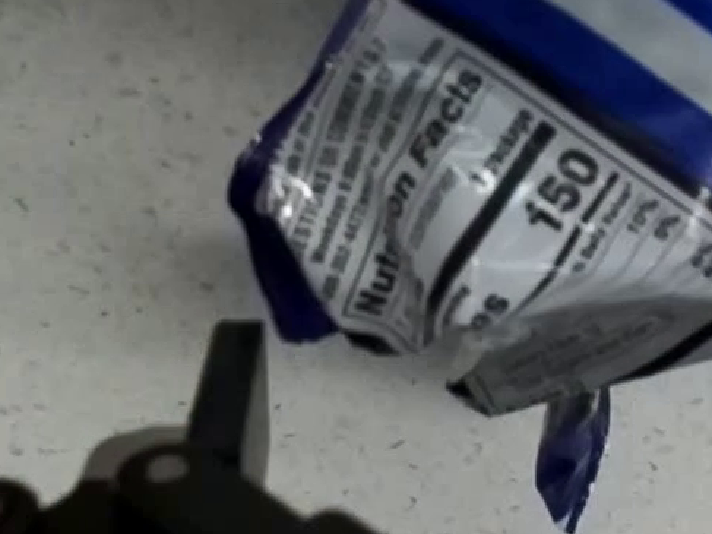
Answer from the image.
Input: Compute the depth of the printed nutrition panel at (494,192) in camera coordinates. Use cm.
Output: The camera is 13.9cm from the printed nutrition panel at (494,192).
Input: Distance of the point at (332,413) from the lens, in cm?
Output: 26.4cm.
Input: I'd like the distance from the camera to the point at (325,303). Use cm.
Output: Estimated at 15.7cm.
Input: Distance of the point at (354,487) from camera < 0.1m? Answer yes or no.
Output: no
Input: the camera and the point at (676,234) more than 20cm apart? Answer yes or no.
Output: no
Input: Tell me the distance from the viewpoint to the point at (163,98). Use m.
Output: 0.217m or so.
